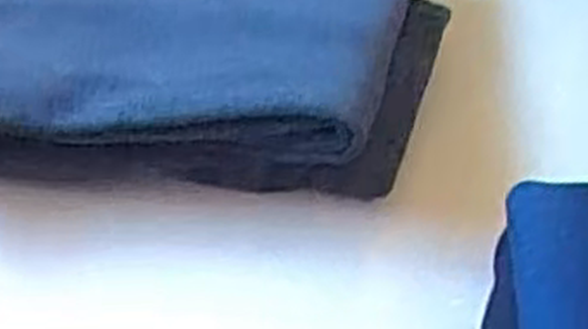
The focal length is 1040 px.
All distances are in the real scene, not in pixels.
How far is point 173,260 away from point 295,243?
8.3cm

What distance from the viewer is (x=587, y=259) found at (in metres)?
0.52

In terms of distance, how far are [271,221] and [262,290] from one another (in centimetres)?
4.7

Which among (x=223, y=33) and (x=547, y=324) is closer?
(x=547, y=324)

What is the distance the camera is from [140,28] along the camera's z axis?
0.72 m

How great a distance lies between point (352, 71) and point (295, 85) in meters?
0.05

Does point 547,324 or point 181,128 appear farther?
point 181,128

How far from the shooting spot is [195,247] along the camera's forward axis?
2.301 feet

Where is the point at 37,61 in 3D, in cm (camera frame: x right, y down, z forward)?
(-17.3, -7.0, 69.4)

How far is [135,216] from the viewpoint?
70.2 cm

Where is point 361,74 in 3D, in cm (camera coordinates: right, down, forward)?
(4.2, -5.6, 65.7)

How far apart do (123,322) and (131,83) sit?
160 mm

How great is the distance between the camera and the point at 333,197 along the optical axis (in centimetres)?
69.5

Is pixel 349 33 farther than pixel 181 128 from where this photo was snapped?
Yes

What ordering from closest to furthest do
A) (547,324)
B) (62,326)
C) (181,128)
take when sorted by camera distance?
(547,324), (181,128), (62,326)

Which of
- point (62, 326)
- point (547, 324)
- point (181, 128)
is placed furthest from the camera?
point (62, 326)

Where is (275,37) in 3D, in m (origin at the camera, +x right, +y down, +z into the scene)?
(-0.013, -0.087, 0.712)

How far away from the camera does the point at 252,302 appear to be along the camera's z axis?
689 millimetres

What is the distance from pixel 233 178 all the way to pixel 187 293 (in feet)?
0.27

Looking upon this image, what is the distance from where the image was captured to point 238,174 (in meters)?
0.69

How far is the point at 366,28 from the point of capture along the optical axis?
2.349ft

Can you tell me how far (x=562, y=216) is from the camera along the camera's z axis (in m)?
0.54

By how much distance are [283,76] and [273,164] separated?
0.06m
